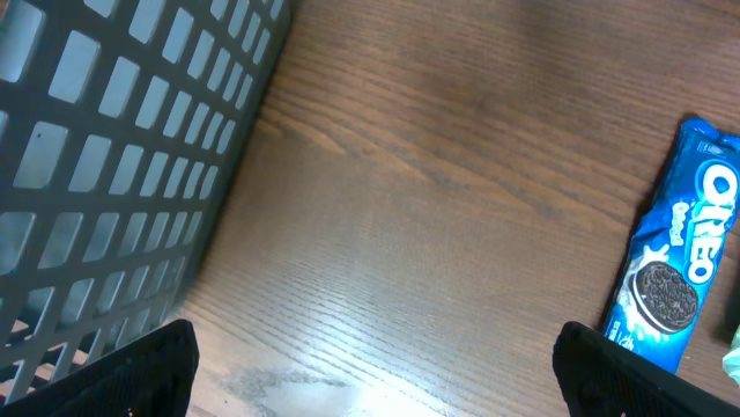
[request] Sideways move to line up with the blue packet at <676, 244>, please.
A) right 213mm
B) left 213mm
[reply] A)
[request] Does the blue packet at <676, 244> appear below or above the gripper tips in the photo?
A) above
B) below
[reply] A)
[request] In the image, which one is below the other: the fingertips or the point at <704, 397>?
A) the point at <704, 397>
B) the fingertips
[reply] A)
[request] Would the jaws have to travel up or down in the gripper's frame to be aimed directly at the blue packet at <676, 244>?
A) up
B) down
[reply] B)
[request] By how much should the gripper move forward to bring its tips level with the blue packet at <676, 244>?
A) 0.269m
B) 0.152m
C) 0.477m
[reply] B)
